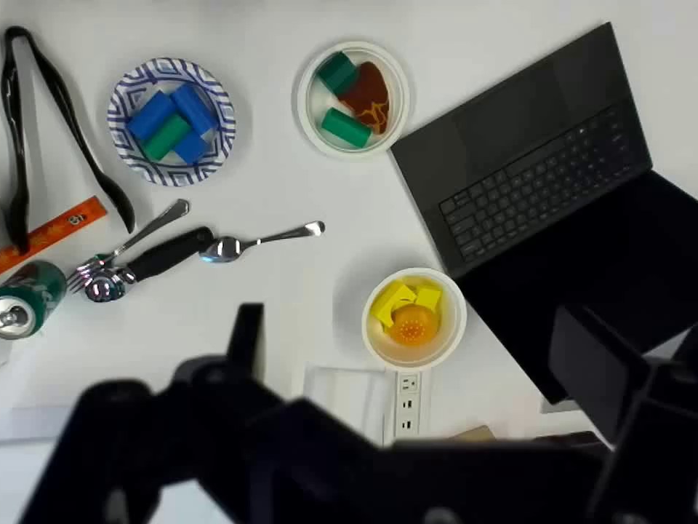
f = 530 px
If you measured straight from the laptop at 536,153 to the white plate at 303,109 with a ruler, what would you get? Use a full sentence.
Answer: The actual distance between the laptop at 536,153 and the white plate at 303,109 is close to 13.6 inches.
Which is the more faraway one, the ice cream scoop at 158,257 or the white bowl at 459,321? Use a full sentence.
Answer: Of the two, the ice cream scoop at 158,257 and the white bowl at 459,321, the farther is the white bowl.
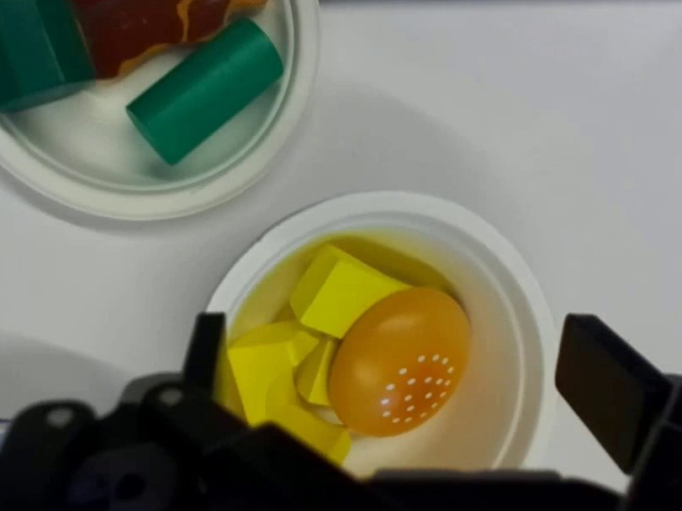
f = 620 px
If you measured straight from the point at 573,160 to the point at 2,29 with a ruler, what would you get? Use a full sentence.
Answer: The actual distance between the point at 573,160 and the point at 2,29 is close to 10.7 inches.
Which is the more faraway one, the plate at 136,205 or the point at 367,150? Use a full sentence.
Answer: Of the two, the plate at 136,205 and the point at 367,150, the farther is the point at 367,150.
